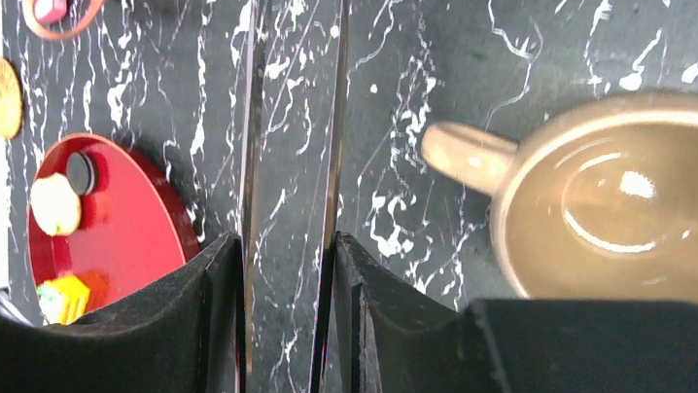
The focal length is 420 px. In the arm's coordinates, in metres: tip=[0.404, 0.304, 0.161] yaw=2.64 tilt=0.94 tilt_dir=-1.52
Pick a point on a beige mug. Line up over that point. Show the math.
Beige mug: at (602, 189)
Going straight down, the gripper lands at: (422, 198)
Error right in the picture ≈ 0.093 m
Error up in the picture ≈ 0.012 m
Picture right, in the arm's axes = (cos(yaw), sin(yaw)) = (cos(2.64), sin(2.64)) = (-0.877, 0.481)
Picture up, in the arm's axes = (-sin(yaw), cos(yaw)) = (-0.481, -0.877)
Move = error right × picture right + error up × picture up = 0.093 × (-0.877, 0.481) + 0.012 × (-0.481, -0.877) = (-0.087, 0.034) m
New position = tip + move = (0.404, 0.304) + (-0.087, 0.034) = (0.317, 0.338) m
Length of the move = √((-0.087)² + 0.034²) = 0.093 m
Lined up before the move (within 0.02 m)? 0.093 ≥ 0.02, so no
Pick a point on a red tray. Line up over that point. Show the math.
Red tray: at (132, 242)
Going straight down, the gripper lands at: (422, 198)
Error right in the picture ≈ -0.304 m
Error up in the picture ≈ -0.067 m
Picture right, in the arm's axes = (cos(yaw), sin(yaw)) = (cos(2.64), sin(2.64)) = (-0.877, 0.481)
Picture up, in the arm's axes = (-sin(yaw), cos(yaw)) = (-0.481, -0.877)
Move = error right × picture right + error up × picture up = -0.304 × (-0.877, 0.481) + (-0.067) × (-0.481, -0.877) = (0.299, -0.087) m
New position = tip + move = (0.404, 0.304) + (0.299, -0.087) = (0.703, 0.217) m
Length of the move = √(0.299² + (-0.087)²) = 0.311 m
Lined up before the move (within 0.02 m)? 0.311 ≥ 0.02, so no
